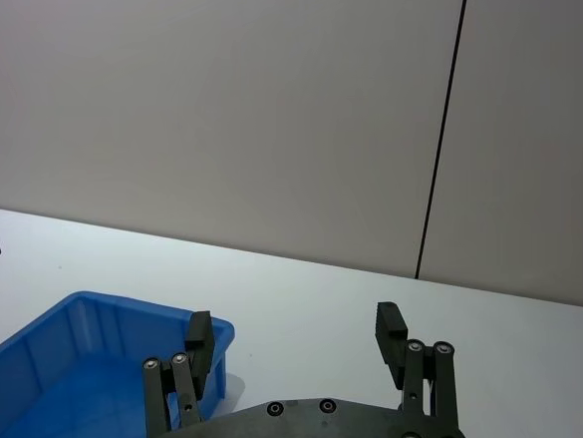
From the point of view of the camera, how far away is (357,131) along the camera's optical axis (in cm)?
51.8

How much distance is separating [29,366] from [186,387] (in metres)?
0.297

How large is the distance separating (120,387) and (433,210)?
42.6 centimetres

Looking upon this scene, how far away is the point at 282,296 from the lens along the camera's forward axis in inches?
20.48

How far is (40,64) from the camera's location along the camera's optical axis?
60.3 centimetres

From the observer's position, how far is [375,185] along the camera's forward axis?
0.540 m

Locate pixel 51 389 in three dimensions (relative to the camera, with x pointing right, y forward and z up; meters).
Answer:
(-0.226, 0.361, -0.160)

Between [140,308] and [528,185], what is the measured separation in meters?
0.467

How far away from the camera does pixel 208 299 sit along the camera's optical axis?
0.508 meters

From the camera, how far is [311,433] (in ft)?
0.314

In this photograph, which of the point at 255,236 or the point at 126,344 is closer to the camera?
the point at 126,344

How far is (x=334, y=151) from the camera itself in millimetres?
537

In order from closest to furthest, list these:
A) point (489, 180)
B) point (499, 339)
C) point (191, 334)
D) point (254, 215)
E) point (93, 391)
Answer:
1. point (191, 334)
2. point (93, 391)
3. point (499, 339)
4. point (489, 180)
5. point (254, 215)

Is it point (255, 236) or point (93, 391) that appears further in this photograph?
point (255, 236)

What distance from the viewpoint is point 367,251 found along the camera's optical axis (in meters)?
0.582

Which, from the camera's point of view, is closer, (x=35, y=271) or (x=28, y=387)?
(x=28, y=387)

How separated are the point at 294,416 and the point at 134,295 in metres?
0.461

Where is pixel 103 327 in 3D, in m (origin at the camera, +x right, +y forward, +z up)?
(-0.191, 0.392, -0.110)

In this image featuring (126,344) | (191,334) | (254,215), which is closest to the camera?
(191,334)

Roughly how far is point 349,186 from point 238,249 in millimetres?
211

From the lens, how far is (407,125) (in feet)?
1.634

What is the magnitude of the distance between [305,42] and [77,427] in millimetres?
478

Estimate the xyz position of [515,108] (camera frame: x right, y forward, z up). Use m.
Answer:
(0.259, 0.456, 0.128)
